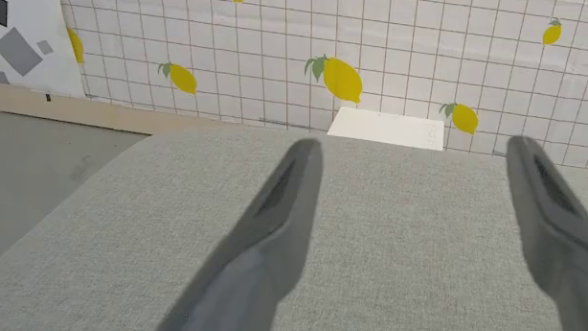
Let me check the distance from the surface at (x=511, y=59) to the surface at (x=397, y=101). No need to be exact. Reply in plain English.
Looks like 24 cm.

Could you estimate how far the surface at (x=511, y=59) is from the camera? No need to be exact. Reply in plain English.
83 cm or so.

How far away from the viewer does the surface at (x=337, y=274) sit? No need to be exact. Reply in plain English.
Maybe 31 cm.

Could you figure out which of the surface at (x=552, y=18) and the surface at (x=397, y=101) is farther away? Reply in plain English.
The surface at (x=397, y=101).

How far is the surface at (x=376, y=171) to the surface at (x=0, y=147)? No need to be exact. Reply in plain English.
Around 104 cm, point to point.

